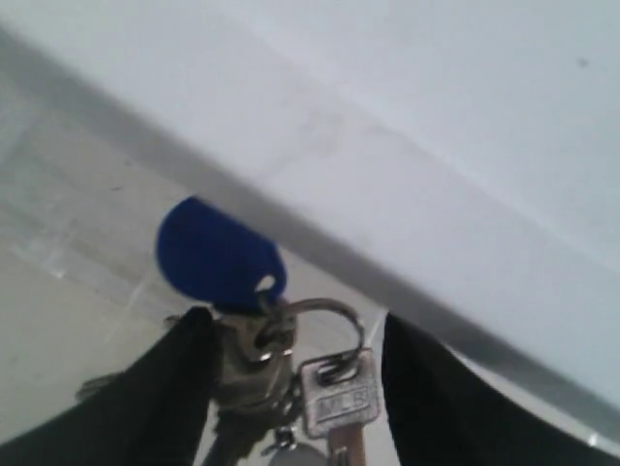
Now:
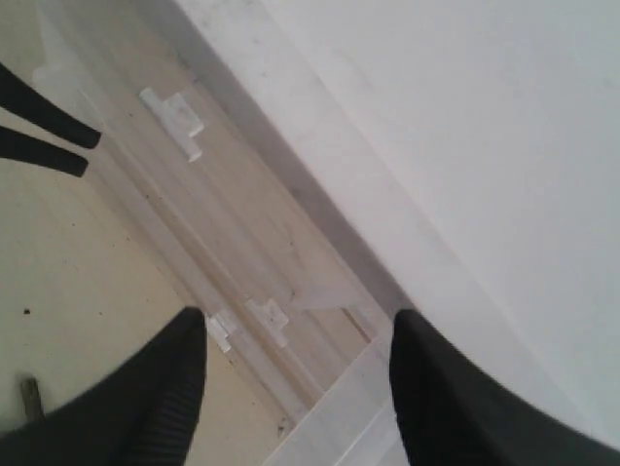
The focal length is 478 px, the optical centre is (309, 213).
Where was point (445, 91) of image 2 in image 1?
out of view
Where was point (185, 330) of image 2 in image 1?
on the gripper
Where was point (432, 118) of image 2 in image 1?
out of view
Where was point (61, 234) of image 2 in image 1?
out of view
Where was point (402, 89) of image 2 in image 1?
out of view
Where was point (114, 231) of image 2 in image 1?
out of view
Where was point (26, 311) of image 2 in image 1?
out of view
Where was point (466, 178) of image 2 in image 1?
out of view
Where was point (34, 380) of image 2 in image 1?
out of view
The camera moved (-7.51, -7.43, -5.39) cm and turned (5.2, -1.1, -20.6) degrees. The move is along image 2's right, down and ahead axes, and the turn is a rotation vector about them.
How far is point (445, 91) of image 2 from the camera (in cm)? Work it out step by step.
Match in image 1: out of view, so can't triangulate
Estimated depth ≈ 15.0 cm
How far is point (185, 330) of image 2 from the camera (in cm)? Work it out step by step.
Match in image 1: it moves with the camera, so can't triangulate
Estimated depth ≈ 10.0 cm
